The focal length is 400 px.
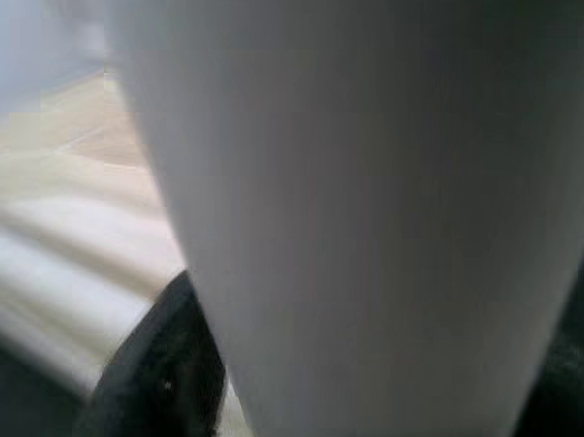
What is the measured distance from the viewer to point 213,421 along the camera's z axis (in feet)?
0.230

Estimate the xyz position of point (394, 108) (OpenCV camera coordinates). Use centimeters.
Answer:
(1.1, -1.1, 4.1)

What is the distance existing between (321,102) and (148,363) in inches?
1.85

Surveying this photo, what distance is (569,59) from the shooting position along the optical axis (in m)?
0.043

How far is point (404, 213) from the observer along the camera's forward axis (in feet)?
0.151

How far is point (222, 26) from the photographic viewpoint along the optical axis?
4.0cm

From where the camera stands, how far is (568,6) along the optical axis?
0.131ft

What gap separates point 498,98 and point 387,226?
0.059 feet

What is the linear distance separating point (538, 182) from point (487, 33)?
0.071 feet

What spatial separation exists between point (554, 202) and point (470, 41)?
0.029 meters

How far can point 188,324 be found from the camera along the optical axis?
0.065 metres

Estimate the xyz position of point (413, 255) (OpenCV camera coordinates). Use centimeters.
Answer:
(1.5, 0.5, 4.8)

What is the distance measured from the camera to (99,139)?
0.330m

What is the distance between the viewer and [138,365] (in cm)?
6.1

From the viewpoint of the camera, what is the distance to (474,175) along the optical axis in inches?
1.79

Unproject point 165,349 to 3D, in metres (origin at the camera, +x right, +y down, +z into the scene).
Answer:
(-0.020, 0.021, 0.063)

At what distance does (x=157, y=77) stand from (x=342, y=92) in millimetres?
26
